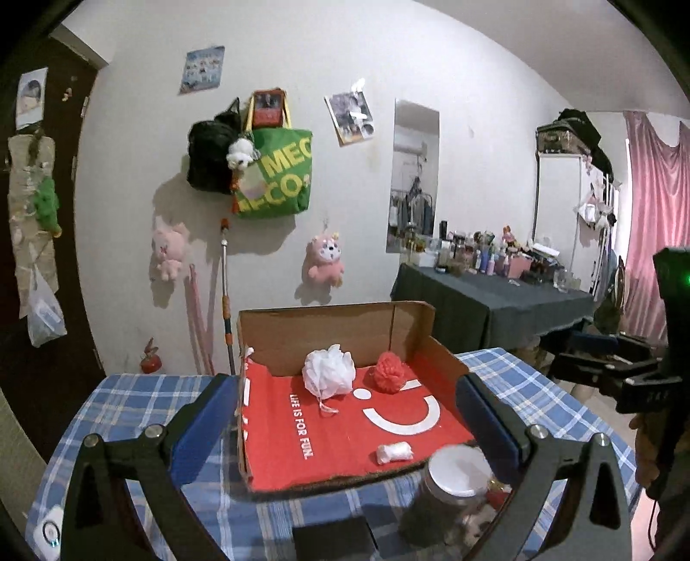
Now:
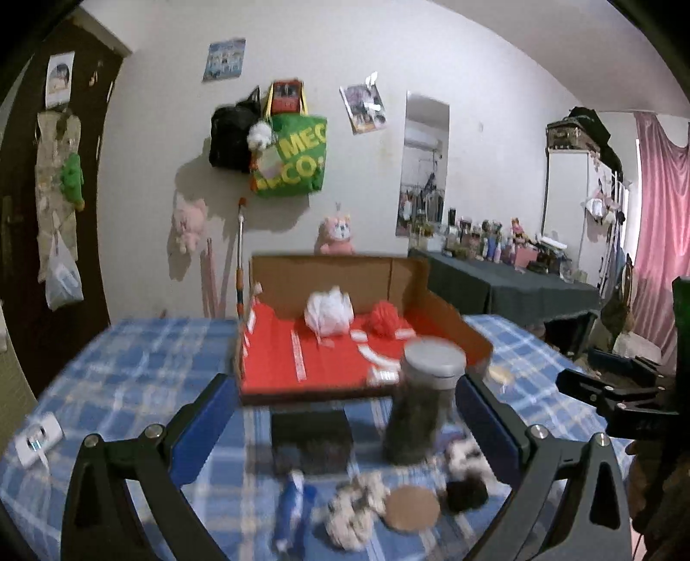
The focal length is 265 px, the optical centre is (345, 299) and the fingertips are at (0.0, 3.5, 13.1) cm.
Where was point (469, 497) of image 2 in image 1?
out of view
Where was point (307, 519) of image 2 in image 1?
out of view
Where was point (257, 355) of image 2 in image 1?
[257, 431]
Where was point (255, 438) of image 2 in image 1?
[273, 535]
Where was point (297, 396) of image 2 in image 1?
[309, 490]
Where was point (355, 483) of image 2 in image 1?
out of view
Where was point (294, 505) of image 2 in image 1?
out of view
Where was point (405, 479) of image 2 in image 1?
[424, 558]
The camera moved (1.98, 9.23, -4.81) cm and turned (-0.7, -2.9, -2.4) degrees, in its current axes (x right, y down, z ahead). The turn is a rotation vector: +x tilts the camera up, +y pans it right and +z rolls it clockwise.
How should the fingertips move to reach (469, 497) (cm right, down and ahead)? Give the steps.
Match in image 1: out of view, so can't triangulate
Depth by eye ≈ 16.4 cm
Right of the camera ≈ 10.8 cm
Down from the camera ≈ 17.3 cm
Offset = (right, down, depth) − fingertips = (10.8, 17.3, 16.4) − (0.0, 3.5, 13.1) = (10.8, 13.8, 3.3) cm
Between the fingers? no
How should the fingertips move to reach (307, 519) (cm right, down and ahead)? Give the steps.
Match in image 1: out of view, so can't triangulate
Depth by eye ≈ 16.1 cm
Right of the camera ≈ -3.1 cm
Down from the camera ≈ 18.2 cm
Offset = (right, down, depth) − fingertips = (-3.1, 18.2, 16.1) − (0.0, 3.5, 13.1) = (-3.1, 14.7, 3.0) cm
Between the fingers? no
